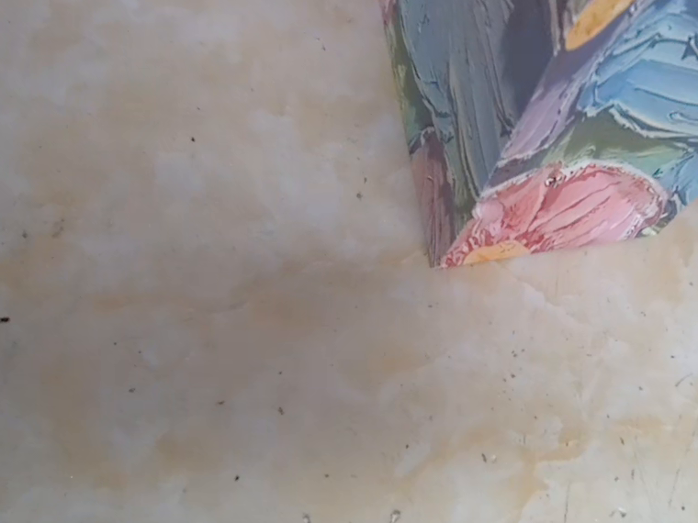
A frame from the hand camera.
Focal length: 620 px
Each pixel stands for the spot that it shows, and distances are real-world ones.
Query: Please estimate how far the point at x=661, y=154 lies from the point at x=660, y=469.
Result: About 0.128 m
Query: Camera-to-point at x=222, y=206 range?
Result: About 0.268 m
Query: how far the point at x=17, y=521 from the point at x=242, y=491
Result: About 0.066 m
Query: Checking: how far is the point at x=661, y=154 from my camera right now?
Result: About 0.198 m
Query: distance camera the point at x=17, y=521
Result: About 0.235 m
Query: How far apart, point to point, are the point at x=579, y=438 and the point at x=222, y=206?
Result: About 0.168 m
Query: Camera-to-point at x=242, y=491 range?
Result: About 0.237 m
